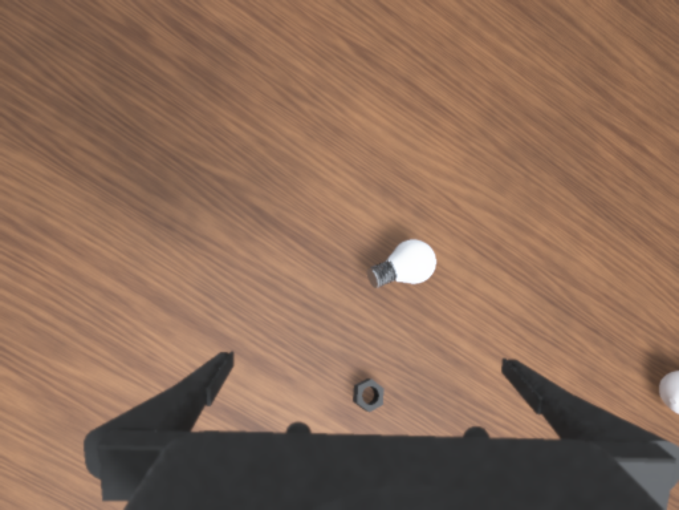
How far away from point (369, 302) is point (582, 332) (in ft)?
0.551

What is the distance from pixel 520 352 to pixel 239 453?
0.262 meters

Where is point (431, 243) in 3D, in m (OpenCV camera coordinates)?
(0.064, -0.008, 0.287)

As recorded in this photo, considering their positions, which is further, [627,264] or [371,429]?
[627,264]

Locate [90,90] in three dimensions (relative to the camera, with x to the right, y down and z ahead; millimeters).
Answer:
(-148, -97, 246)

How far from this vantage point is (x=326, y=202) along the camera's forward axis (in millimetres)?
272

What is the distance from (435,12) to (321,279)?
246 millimetres

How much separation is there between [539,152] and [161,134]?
0.283m

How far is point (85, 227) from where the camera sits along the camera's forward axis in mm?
227

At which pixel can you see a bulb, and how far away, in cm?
[403,264], 25.1 cm

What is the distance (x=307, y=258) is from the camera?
259 millimetres

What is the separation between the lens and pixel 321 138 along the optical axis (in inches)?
11.09

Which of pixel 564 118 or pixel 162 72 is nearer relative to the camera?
pixel 162 72

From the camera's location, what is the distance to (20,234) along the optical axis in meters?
0.218

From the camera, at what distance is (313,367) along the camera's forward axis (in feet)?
0.800

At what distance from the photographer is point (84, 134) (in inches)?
9.39

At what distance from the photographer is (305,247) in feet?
0.853

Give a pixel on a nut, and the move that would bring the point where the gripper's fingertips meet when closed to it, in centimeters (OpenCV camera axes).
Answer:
[377,395], offset (1.3, 4.9, 11.2)

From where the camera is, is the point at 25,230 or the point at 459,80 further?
the point at 459,80
